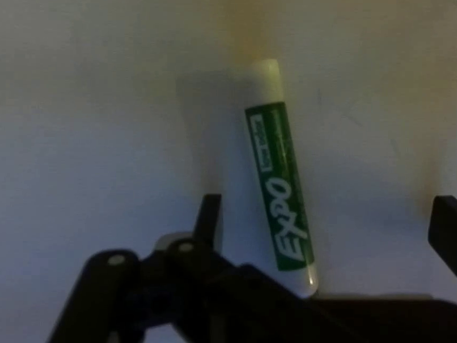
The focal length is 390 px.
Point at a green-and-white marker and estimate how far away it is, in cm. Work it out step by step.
Position in the image: (267, 123)
Endpoints: (259, 183), (298, 176)
Span in pixels = √((298 - 259)² + (183 - 176)²) = 40 px
True span ≈ 1.5 cm
Depth = focal length · true span / span in pixels = 390 · 1.5 / 40 = 14.6 cm
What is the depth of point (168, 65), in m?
0.16
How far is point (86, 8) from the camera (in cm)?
16.1
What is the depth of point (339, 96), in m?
0.16
